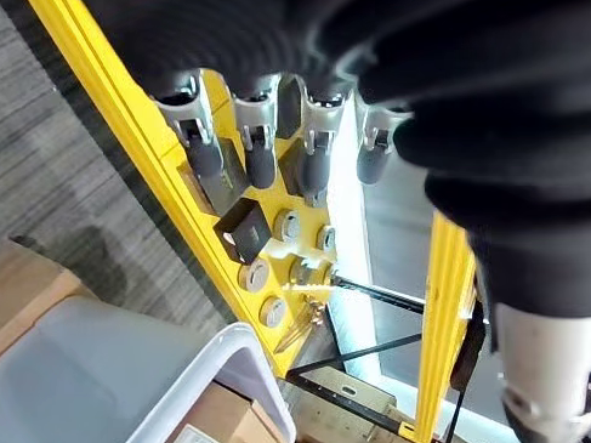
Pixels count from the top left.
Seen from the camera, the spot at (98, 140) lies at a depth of 73.7 cm.
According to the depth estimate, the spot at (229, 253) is 76.3 cm from the camera.
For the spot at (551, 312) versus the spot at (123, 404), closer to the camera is the spot at (551, 312).
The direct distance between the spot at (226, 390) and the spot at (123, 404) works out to 11.0 cm.
